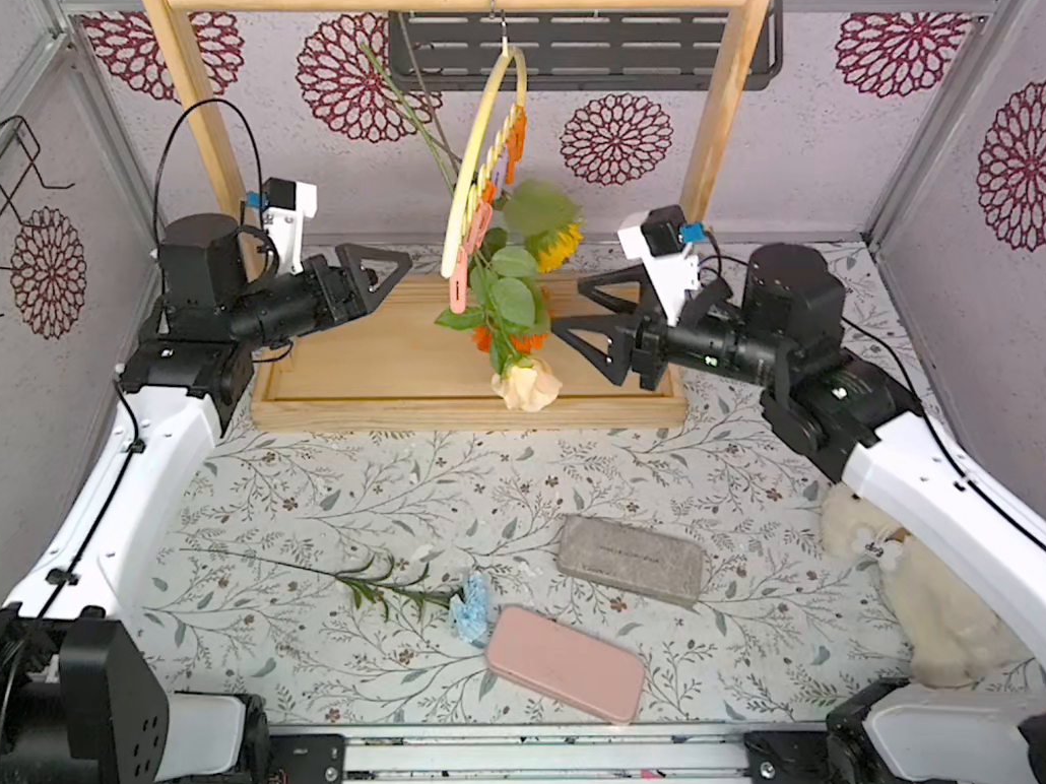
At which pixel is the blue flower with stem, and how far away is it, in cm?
(470, 595), 82.2 cm
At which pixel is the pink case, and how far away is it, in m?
(574, 667), 0.807 m
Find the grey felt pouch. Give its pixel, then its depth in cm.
(648, 563), 86.7 cm
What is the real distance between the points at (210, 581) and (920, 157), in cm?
114.8
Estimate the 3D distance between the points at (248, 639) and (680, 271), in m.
0.629
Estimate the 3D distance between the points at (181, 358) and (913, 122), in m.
1.065
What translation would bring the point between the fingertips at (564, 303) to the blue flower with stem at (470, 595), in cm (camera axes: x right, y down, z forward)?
-8.8, 31.7, 13.3
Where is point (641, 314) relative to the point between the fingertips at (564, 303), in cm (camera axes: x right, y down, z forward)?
5.6, 1.0, -7.1
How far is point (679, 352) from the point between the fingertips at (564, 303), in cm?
11.6
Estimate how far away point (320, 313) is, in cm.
69.2
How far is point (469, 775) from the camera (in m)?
0.770
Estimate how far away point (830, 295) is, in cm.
53.3
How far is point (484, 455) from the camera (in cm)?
99.2
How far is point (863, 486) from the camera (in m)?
0.531
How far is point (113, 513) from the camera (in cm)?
47.1
